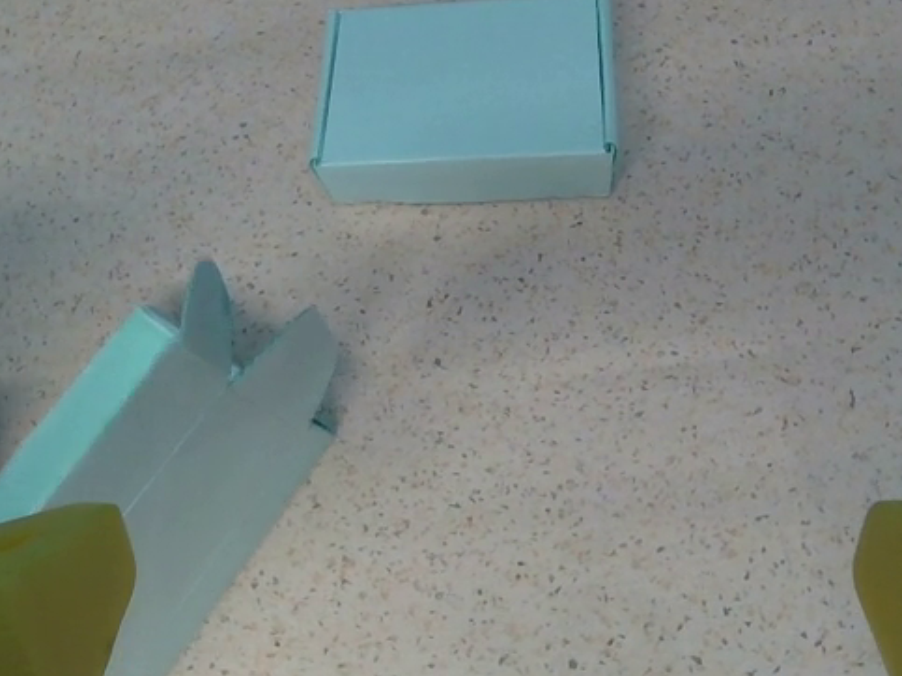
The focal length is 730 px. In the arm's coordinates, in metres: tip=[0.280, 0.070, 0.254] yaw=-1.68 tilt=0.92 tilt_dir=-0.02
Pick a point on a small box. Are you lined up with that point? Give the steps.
Small box: pixel (464, 101)
Spot straight below the gripper: (556, 597)
Offset right in the picture: about -0.034 m
Offset up in the picture: about 0.228 m
Picture right, in the arm's axes = (cos(yaw), sin(yaw)) = (cos(-1.68), sin(-1.68)) = (-0.109, -0.994)
Picture up, in the arm's axes = (-sin(yaw), cos(yaw)) = (0.994, -0.109)
Move = offset right * picture right + offset up * picture up = -0.034 * (-0.109, -0.994) + 0.228 * (0.994, -0.109) = (0.230, 0.009) m
Goal = tip + move = (0.280, 0.070) + (0.230, 0.009) = (0.510, 0.079) m
Length of the move = sqrt(0.230^2 + 0.009^2) = 0.230 m
Lined up (within 0.02 m)? 0.230 >= 0.02, so no
